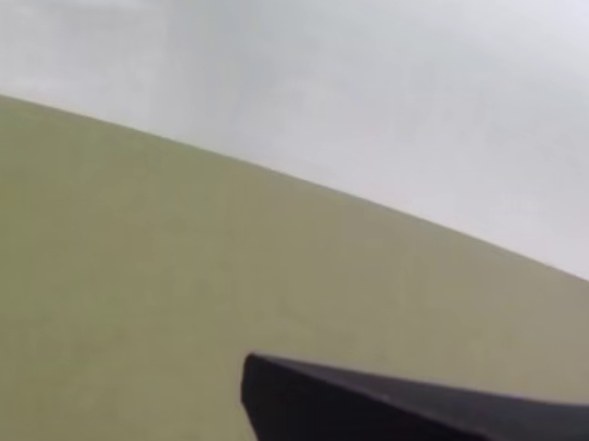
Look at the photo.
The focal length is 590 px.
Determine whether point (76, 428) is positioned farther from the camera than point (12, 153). no
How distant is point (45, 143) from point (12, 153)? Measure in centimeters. ~2.8cm
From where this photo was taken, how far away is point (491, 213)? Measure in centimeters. ~65.7cm
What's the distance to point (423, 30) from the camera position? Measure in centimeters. ~52.6cm
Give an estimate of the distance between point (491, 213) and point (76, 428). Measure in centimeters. ~51.8cm
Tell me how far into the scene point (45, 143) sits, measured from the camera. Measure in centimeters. ~42.3cm
